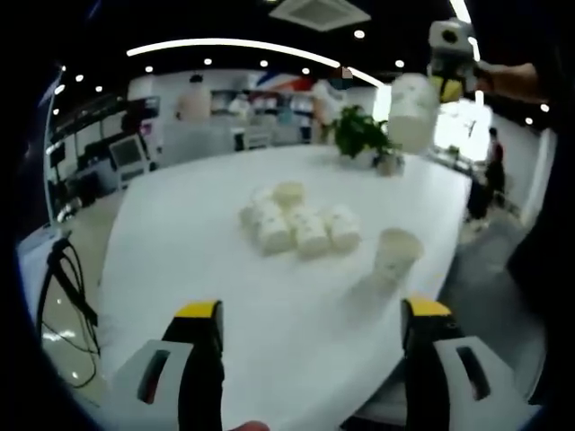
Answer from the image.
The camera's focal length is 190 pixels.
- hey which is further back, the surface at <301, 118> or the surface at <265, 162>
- The surface at <301, 118>.
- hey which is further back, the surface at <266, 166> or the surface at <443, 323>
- The surface at <266, 166>.
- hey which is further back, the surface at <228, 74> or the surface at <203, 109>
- The surface at <228, 74>.
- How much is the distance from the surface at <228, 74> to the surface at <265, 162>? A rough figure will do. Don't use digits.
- Four thousand five hundred fifty-two millimetres.
